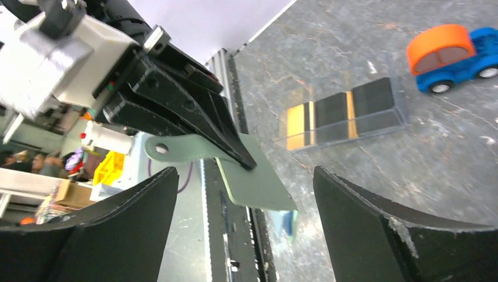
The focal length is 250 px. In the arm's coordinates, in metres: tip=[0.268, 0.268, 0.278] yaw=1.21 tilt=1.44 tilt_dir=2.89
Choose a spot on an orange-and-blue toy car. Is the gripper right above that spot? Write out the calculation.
Orange-and-blue toy car: at (451, 55)
Spot straight below the gripper: (378, 233)
Gap right in the picture ≈ 0.142 m
Gap up in the picture ≈ 0.175 m
Picture right, in the arm's axes = (cos(yaw), sin(yaw)) = (cos(1.21), sin(1.21)) = (0.353, 0.936)
Picture up, in the arm's axes = (-sin(yaw), cos(yaw)) = (-0.936, 0.353)
Move = gap right · picture right + gap up · picture up = 0.142 · (0.353, 0.936) + 0.175 · (-0.936, 0.353) = (-0.114, 0.195) m
Target = tip + move = (0.268, 0.268) + (-0.114, 0.195) = (0.154, 0.463) m
Length of the move = √((-0.114)² + 0.195²) = 0.226 m
Lined up (within 0.02 m)? 0.226 ≥ 0.02, so no
